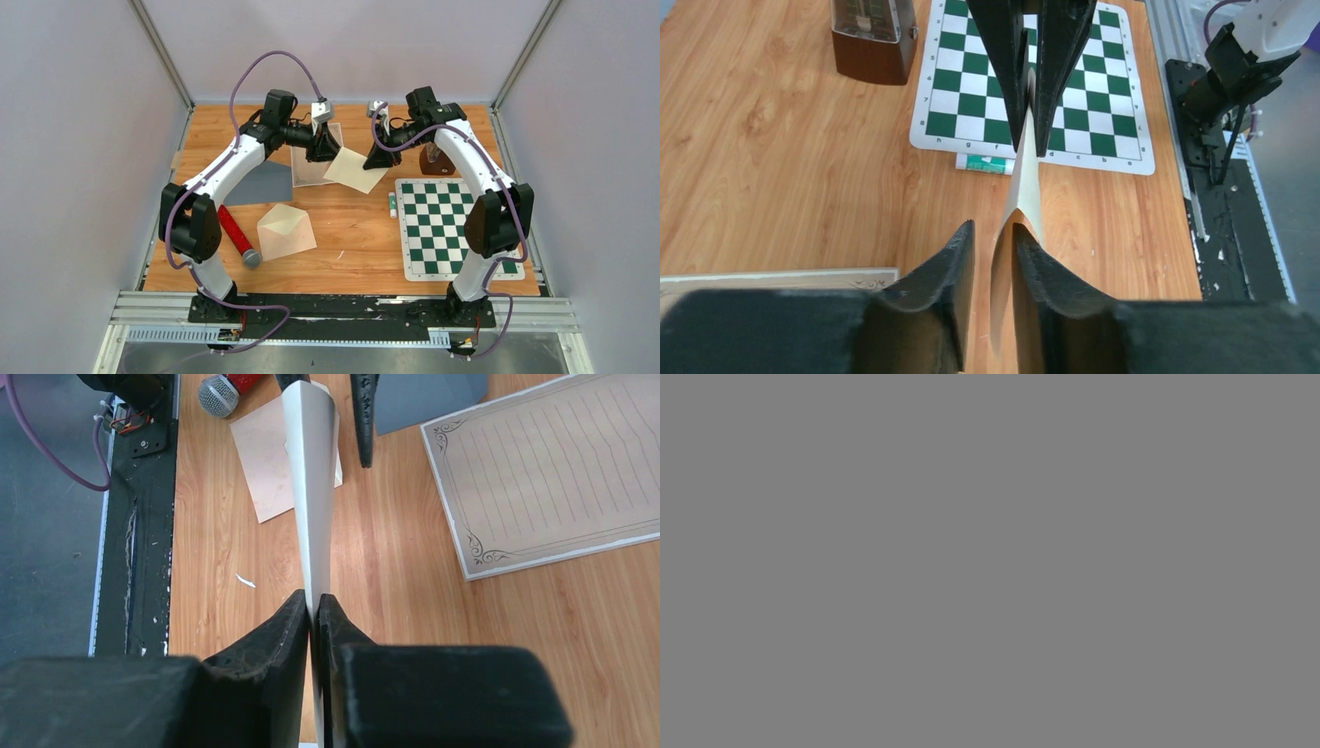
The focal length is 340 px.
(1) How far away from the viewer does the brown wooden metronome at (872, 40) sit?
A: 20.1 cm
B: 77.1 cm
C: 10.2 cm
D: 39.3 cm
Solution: D
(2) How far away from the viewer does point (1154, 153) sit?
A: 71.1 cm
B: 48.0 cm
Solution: B
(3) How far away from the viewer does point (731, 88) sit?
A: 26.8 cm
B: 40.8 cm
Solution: B
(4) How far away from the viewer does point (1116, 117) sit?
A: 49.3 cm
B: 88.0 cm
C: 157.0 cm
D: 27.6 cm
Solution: A
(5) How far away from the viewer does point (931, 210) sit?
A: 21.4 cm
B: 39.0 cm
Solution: B
